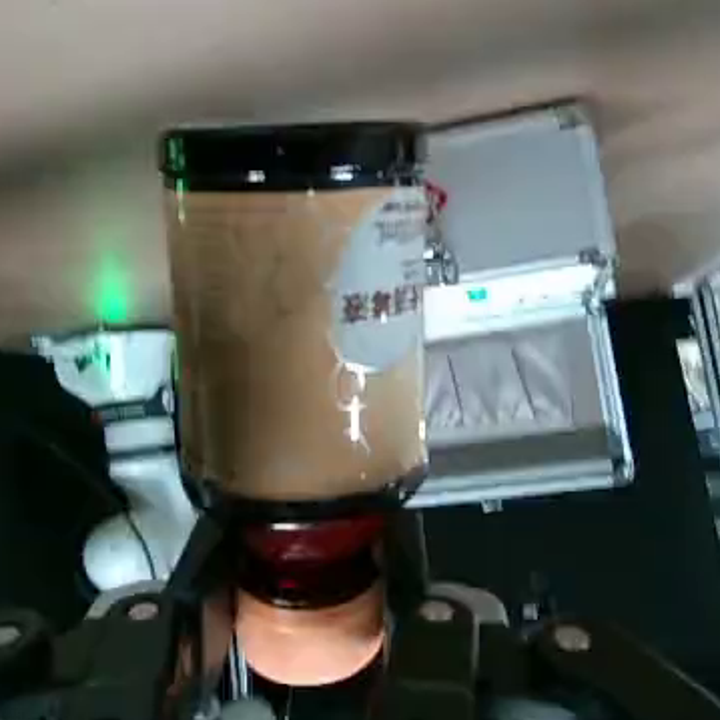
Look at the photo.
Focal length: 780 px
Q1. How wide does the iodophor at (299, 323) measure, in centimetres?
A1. 3.9 centimetres

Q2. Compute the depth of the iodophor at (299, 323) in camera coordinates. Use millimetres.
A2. 113 millimetres

